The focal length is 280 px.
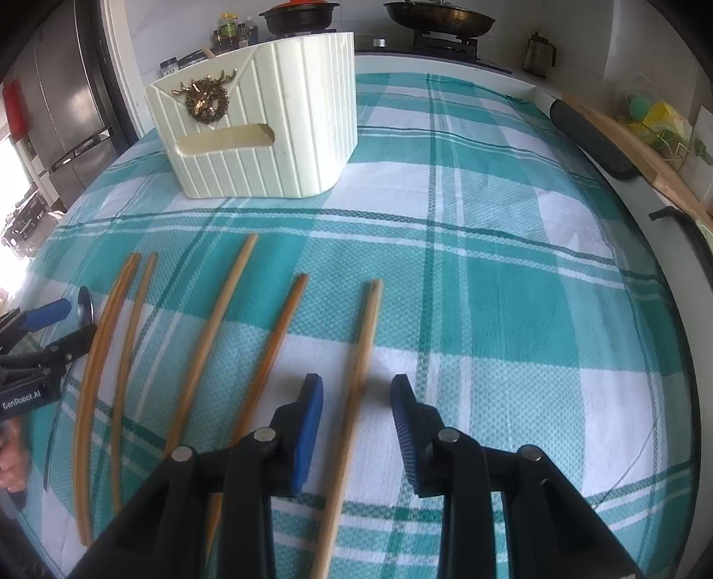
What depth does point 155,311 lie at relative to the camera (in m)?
0.152

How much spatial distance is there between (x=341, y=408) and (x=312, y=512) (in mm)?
51

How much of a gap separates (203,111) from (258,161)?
6.0 cm

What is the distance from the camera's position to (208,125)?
15.9 cm

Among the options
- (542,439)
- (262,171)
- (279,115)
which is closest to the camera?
(542,439)

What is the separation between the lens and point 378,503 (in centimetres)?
9.2

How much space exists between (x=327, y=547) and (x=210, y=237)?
0.685ft

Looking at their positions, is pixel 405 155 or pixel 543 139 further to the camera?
pixel 543 139

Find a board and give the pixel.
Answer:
(642, 151)

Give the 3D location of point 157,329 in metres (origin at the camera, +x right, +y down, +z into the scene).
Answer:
(-0.127, 0.023, 0.145)

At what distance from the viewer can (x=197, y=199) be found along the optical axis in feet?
0.737

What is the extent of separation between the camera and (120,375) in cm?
12.2

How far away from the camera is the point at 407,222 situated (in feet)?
0.616

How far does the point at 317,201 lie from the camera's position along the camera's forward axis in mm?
205

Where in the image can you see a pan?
[439,12]

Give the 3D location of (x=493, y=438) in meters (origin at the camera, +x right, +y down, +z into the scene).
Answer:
(0.064, 0.068, 0.105)

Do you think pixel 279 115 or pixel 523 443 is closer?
pixel 523 443

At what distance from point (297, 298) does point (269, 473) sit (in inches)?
3.99

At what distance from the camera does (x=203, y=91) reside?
134mm
